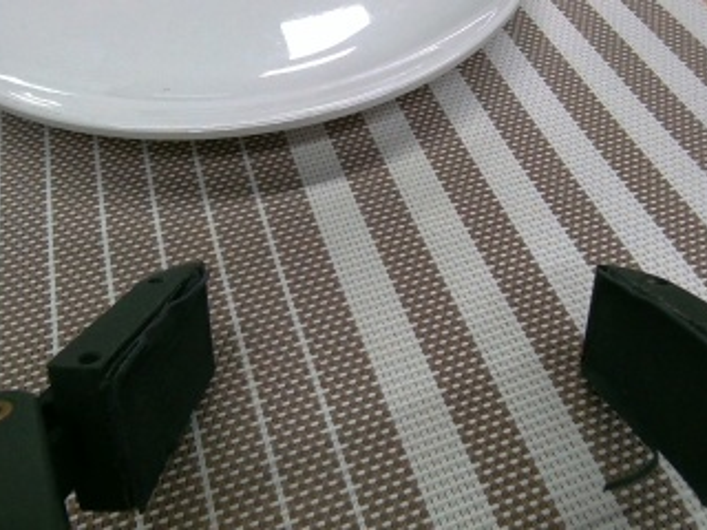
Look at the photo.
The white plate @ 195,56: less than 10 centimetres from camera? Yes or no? no
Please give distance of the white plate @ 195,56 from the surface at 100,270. about 72 millimetres
